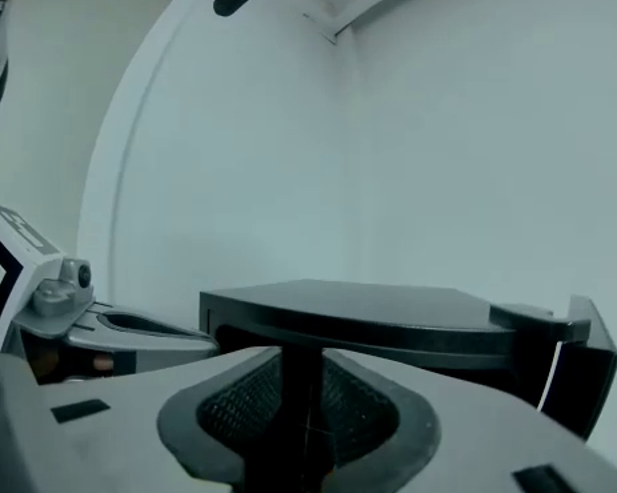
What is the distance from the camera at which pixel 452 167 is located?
2.190ft

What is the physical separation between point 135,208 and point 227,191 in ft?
0.978

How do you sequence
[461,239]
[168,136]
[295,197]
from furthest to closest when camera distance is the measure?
[295,197]
[461,239]
[168,136]

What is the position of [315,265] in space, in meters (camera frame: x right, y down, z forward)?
(0.030, 0.086, 0.892)

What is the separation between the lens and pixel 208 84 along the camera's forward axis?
0.604m

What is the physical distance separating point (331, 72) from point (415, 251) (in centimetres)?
119.3

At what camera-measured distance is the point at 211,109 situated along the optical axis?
0.616 meters

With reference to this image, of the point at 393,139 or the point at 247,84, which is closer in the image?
the point at 247,84

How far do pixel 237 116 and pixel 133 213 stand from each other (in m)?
0.518

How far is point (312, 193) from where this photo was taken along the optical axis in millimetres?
900

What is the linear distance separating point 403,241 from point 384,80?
34.27 inches

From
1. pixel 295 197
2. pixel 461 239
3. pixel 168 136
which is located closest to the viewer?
pixel 168 136

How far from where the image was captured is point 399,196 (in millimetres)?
839

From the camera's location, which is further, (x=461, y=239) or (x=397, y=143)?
(x=397, y=143)

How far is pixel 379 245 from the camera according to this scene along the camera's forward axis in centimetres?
90.0

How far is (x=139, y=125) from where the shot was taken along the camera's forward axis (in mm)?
463

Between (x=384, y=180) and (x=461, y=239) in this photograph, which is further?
(x=384, y=180)

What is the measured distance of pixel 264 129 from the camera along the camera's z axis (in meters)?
0.756

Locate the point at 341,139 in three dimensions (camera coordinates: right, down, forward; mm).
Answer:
(190, -606, 1062)

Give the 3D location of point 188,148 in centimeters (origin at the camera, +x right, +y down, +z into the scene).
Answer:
(-39.2, -32.8, 57.0)

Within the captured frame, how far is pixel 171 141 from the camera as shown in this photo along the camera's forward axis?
20.97 inches

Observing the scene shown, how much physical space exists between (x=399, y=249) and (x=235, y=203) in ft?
2.243

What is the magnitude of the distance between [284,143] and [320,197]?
294 millimetres
